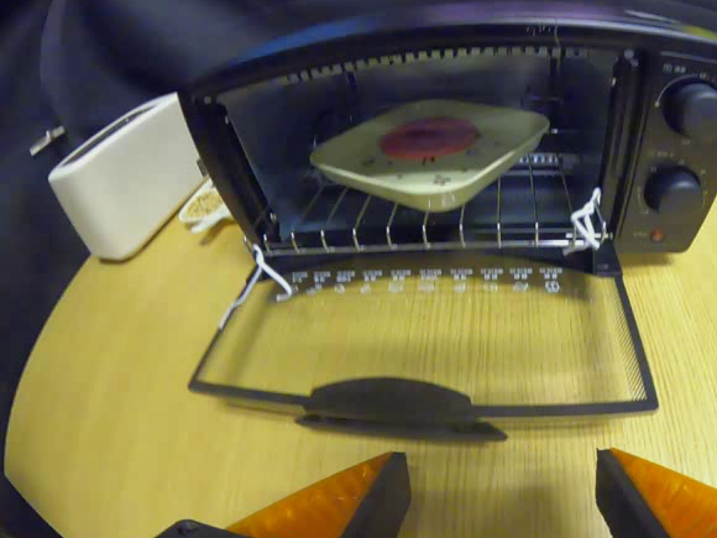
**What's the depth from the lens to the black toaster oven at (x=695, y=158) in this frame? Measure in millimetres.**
162 mm.

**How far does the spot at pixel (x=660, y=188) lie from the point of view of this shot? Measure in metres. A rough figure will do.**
0.18 m.

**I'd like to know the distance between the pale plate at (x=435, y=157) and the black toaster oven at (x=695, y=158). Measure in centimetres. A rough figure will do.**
17 cm.

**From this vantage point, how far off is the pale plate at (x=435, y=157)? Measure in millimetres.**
262 mm.

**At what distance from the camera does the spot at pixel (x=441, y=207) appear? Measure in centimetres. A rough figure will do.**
24 cm.

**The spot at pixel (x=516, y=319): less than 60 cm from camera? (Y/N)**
Y.

